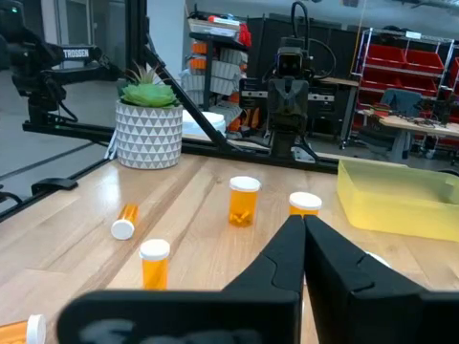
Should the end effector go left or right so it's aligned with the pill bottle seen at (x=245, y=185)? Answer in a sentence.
It's left for the pill bottle seen at (x=245, y=185).
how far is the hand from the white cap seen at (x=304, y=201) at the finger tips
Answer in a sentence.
Distance is 32.4 centimetres.
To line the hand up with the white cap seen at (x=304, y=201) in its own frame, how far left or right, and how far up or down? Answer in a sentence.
Aligning the claw with the white cap seen at (x=304, y=201) in the gripper frame takes 3.6 centimetres right and 13.1 centimetres down.
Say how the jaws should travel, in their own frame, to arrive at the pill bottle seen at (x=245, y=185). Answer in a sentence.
It's 4.8 centimetres left, 12.0 centimetres down and 32.2 centimetres forward.
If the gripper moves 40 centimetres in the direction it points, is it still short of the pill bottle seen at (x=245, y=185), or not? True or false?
false
